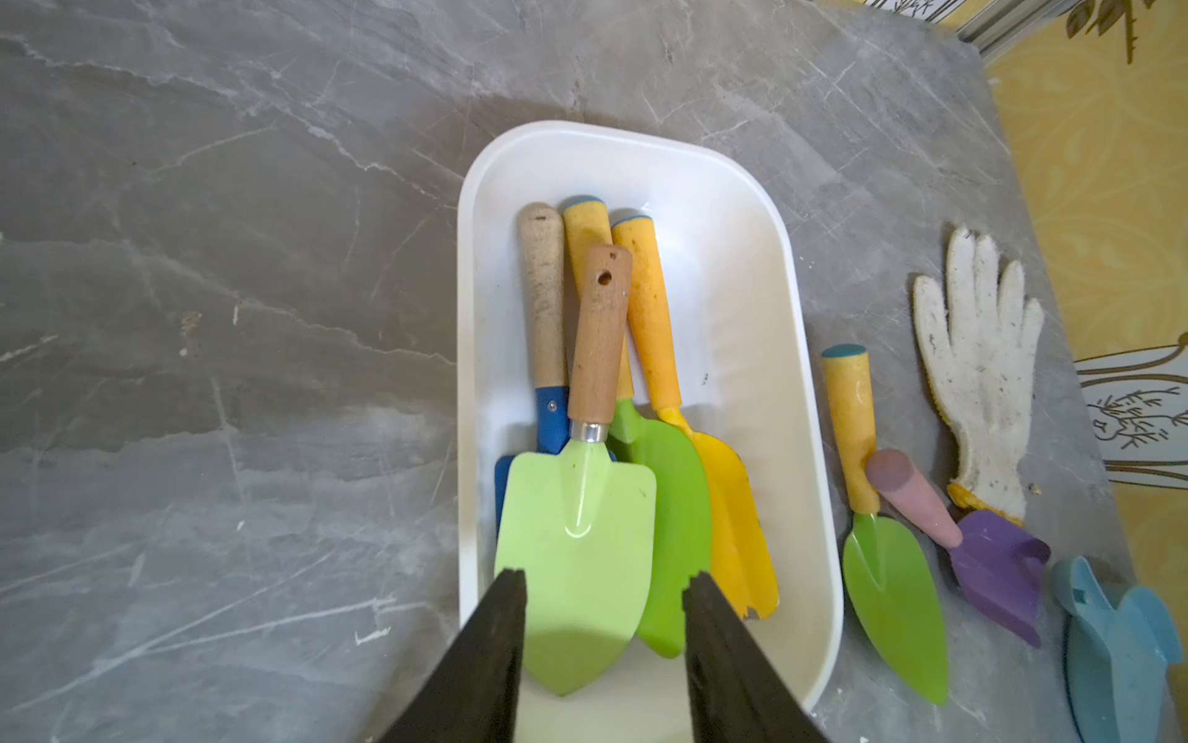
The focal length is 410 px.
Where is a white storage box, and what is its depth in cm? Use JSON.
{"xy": [554, 161], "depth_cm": 19.6}
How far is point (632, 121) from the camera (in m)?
0.28
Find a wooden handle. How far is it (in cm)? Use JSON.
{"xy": [608, 261], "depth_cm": 19.3}
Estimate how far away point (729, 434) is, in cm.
24.6
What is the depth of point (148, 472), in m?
0.17
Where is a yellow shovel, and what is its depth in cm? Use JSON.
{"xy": [740, 561], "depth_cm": 20.4}
